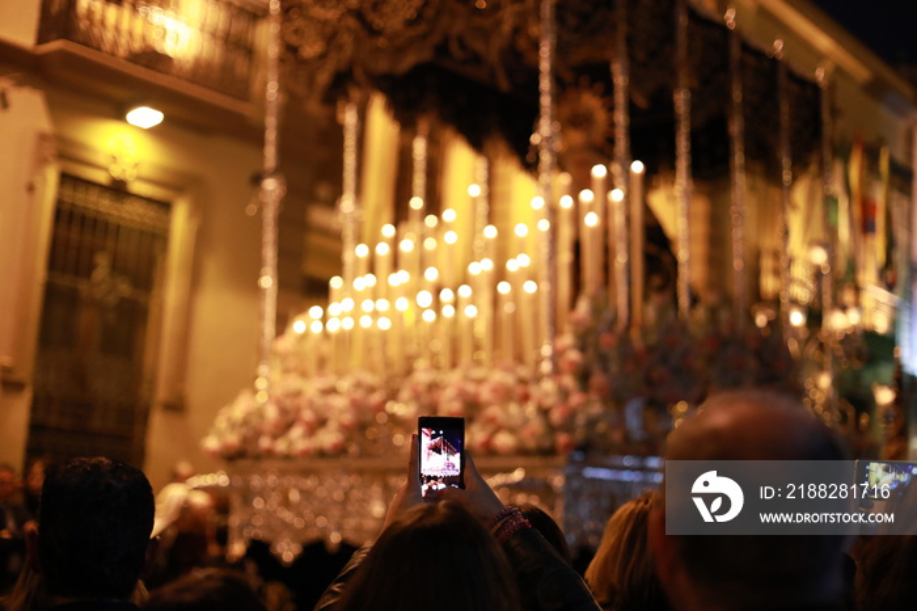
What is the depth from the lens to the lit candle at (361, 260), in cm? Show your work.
Edge pixels: (362, 243), (362, 276)
True span parallel to the image plane ≈ 20.1 cm
Span in the image = 276 - 243 = 33 px
Focal length ≈ 1340 px
Distance = focal length * true span / span in the image = 1340 * 20.1 / 33 = 816.2 cm
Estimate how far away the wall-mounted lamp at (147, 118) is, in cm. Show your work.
Edge pixels: (127, 111), (161, 123)
True span parallel to the image plane ≈ 25.5 cm
Span in the image = sqrt((161 - 127)^2 + (123 - 111)^2) = 36 px
Distance = focal length * true span / span in the image = 1340 * 25.5 / 36 = 949.2 cm
